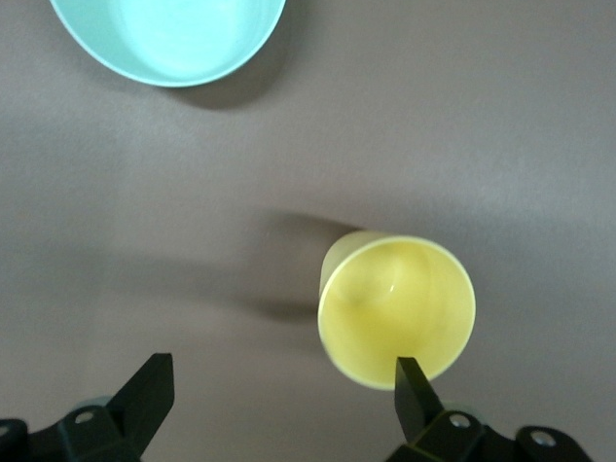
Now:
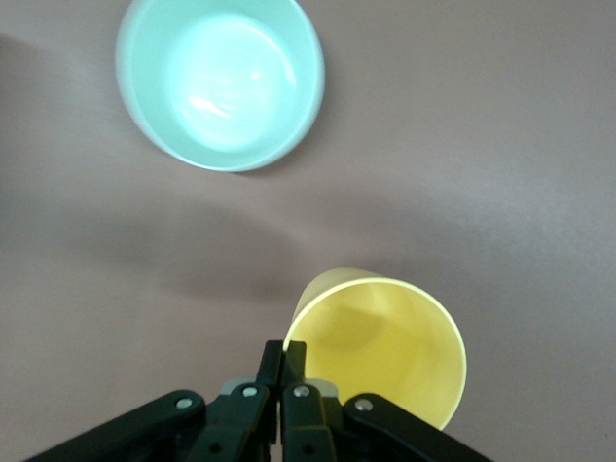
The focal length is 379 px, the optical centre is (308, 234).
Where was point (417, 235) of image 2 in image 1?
[431, 169]
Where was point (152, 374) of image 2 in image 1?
[121, 363]
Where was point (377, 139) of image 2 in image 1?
[371, 51]
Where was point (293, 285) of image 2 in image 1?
[283, 241]
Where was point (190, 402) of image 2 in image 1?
on the gripper
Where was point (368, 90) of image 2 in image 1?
out of view
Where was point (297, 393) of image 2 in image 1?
on the gripper
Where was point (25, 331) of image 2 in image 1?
out of view
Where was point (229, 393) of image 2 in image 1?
on the gripper
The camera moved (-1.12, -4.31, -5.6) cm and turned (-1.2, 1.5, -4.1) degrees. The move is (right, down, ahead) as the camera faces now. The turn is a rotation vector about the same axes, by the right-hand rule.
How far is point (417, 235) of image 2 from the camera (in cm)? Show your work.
Same point in image 1: (431, 169)
Lens distortion: small
With the camera's turn undone = (431, 169) rotated by (1.2, -1.5, 4.1) degrees = (425, 170)
Parallax in y = 170 - 235 = -65 px
Pixels from centre = 170 - 234 = -64 px
Depth = (focal length * move down - pixels from centre * move ahead) / parallax = (379 * (-4.31) - (-64) * (-5.6)) / (-65) = (-1633.49 - 358.4) / (-65) = -1991.89 / (-65) = 30.6 cm
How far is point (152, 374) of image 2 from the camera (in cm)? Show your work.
Same point in image 1: (121, 363)
Lens distortion: small
With the camera's turn undone = (121, 363) rotated by (1.2, -1.5, 4.1) degrees = (101, 342)
Parallax in x = 101 - 152 = -51 px
Pixels from centre = 101 - 308 = -207 px
Depth = (focal length * move right - pixels from centre * move ahead) / parallax = (379 * (-1.12) - (-207) * (-5.6)) / (-51) = (-424.48 - 1159.2) / (-51) = -1583.68 / (-51) = 31.1 cm
